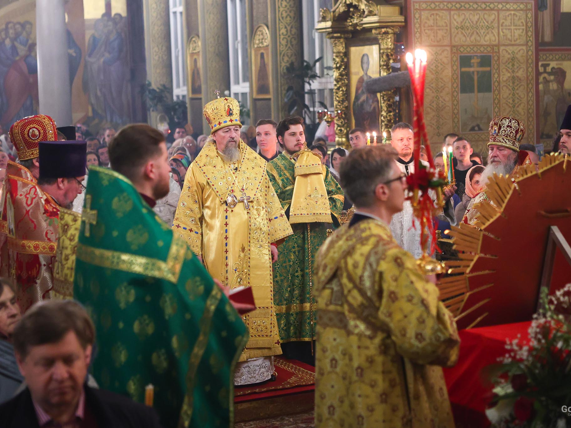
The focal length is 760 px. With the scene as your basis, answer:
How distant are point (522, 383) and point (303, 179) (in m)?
3.40

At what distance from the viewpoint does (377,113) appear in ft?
32.4

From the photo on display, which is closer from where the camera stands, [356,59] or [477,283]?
[477,283]

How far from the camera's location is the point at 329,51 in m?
15.2

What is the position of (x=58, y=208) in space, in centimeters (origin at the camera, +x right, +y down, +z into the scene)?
(-120, -3, 399)

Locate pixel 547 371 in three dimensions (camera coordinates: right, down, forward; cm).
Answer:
(84, 50, 242)

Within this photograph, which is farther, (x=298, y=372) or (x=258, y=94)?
(x=258, y=94)

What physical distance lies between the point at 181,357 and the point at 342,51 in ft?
26.2

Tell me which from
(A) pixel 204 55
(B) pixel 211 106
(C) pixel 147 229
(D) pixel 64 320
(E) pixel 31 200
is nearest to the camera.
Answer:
(D) pixel 64 320

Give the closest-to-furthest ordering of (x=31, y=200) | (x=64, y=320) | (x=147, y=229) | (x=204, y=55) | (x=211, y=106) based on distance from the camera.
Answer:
(x=64, y=320), (x=147, y=229), (x=31, y=200), (x=211, y=106), (x=204, y=55)

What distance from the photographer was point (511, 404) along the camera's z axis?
8.10 ft

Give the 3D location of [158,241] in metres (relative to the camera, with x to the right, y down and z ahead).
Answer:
(-0.46, 0.10, 2.72)

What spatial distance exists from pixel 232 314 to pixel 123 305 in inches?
15.5

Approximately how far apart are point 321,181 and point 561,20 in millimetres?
9020

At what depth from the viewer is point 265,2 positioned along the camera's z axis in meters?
16.9

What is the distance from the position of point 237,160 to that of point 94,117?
58.8 feet

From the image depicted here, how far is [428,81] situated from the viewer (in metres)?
9.85

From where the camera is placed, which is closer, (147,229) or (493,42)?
(147,229)

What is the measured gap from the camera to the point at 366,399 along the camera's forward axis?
8.32 feet

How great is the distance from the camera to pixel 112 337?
2.76 metres

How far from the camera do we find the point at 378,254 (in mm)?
2453

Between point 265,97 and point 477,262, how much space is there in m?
14.3

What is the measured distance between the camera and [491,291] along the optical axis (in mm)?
3012
